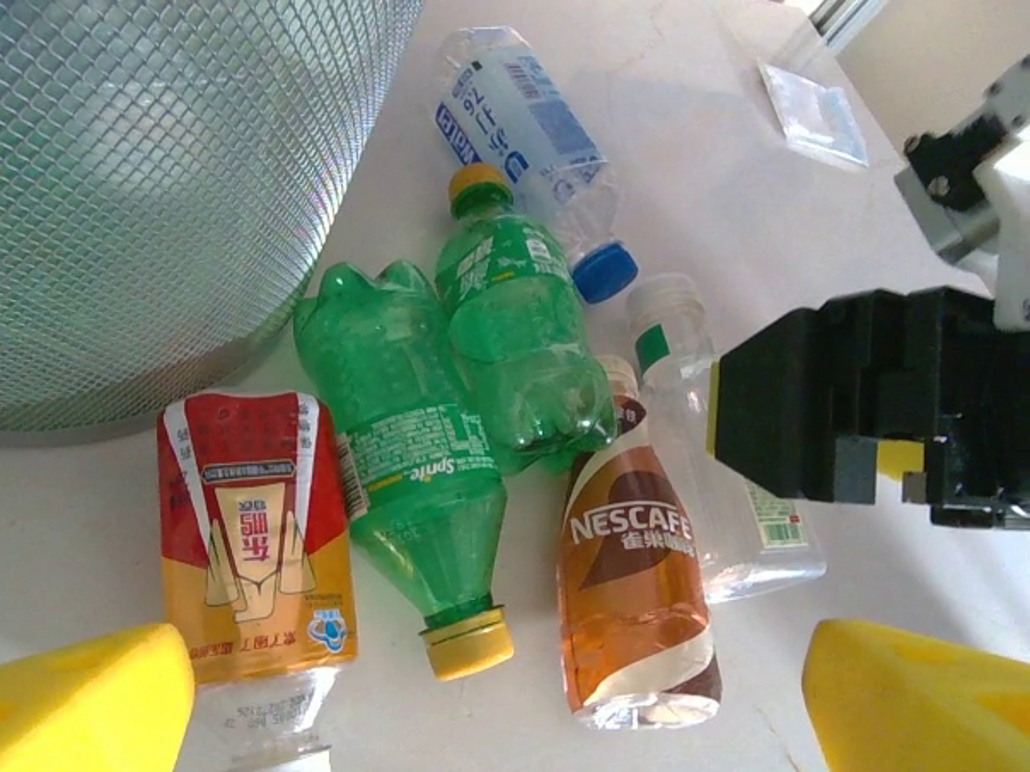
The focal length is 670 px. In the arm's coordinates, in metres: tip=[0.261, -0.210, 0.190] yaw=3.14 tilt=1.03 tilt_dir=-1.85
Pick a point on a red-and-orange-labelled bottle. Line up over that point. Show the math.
Red-and-orange-labelled bottle: pixel (254, 588)
Where the gripper would land: (314, 728)
Error right in the image ≈ -0.025 m
Error up in the image ≈ 0.035 m
Image right, in the arm's axes = (cos(yaw), sin(yaw)) = (cos(3.14), sin(3.14)) = (-1.000, 0.002)
Image up, in the arm's axes = (-sin(yaw), cos(yaw)) = (-0.002, -1.000)
Move = error right × image right + error up × image up = -0.025 × (-1.000, 0.002) + 0.035 × (-0.002, -1.000) = (0.025, -0.035) m
Target = tip + move = (0.261, -0.210) + (0.025, -0.035) = (0.286, -0.245) m
Length of the move = √(0.025² + (-0.035)²) = 0.043 m
Lined up before the move (within 0.02 m)? 0.043 ≥ 0.02, so no
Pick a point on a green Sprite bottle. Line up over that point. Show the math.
Green Sprite bottle: pixel (399, 460)
Where the gripper would land: (314, 728)
Error right in the image ≈ 0.016 m
Error up in the image ≈ 0.084 m
Image right, in the arm's axes = (cos(yaw), sin(yaw)) = (cos(3.14), sin(3.14)) = (-1.000, 0.002)
Image up, in the arm's axes = (-sin(yaw), cos(yaw)) = (-0.002, -1.000)
Move = error right × image right + error up × image up = 0.016 × (-1.000, 0.002) + 0.084 × (-0.002, -1.000) = (-0.016, -0.084) m
Target = tip + move = (0.261, -0.210) + (-0.016, -0.084) = (0.245, -0.294) m
Length of the move = √((-0.016)² + (-0.084)²) = 0.086 m
Lined up before the move (within 0.02 m)? 0.086 ≥ 0.02, so no
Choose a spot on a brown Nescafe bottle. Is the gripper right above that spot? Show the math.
Brown Nescafe bottle: pixel (640, 597)
Where the gripper would land: (314, 728)
Error right in the image ≈ 0.109 m
Error up in the image ≈ 0.045 m
Image right, in the arm's axes = (cos(yaw), sin(yaw)) = (cos(3.14), sin(3.14)) = (-1.000, 0.002)
Image up, in the arm's axes = (-sin(yaw), cos(yaw)) = (-0.002, -1.000)
Move = error right × image right + error up × image up = 0.109 × (-1.000, 0.002) + 0.045 × (-0.002, -1.000) = (-0.109, -0.045) m
Target = tip + move = (0.261, -0.210) + (-0.109, -0.045) = (0.152, -0.255) m
Length of the move = √((-0.109)² + (-0.045)²) = 0.118 m
Lined up (within 0.02 m)? 0.118 ≥ 0.02, so no
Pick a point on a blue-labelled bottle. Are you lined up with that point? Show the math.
Blue-labelled bottle: pixel (519, 120)
Where the gripper would land: (314, 728)
Error right in the image ≈ 0.065 m
Error up in the image ≈ 0.282 m
Image right, in the arm's axes = (cos(yaw), sin(yaw)) = (cos(3.14), sin(3.14)) = (-1.000, 0.002)
Image up, in the arm's axes = (-sin(yaw), cos(yaw)) = (-0.002, -1.000)
Move = error right × image right + error up × image up = 0.065 × (-1.000, 0.002) + 0.282 × (-0.002, -1.000) = (-0.066, -0.282) m
Target = tip + move = (0.261, -0.210) + (-0.066, -0.282) = (0.195, -0.492) m
Length of the move = √((-0.066)² + (-0.282)²) = 0.290 m
Lined up (within 0.02 m)? 0.290 ≥ 0.02, so no
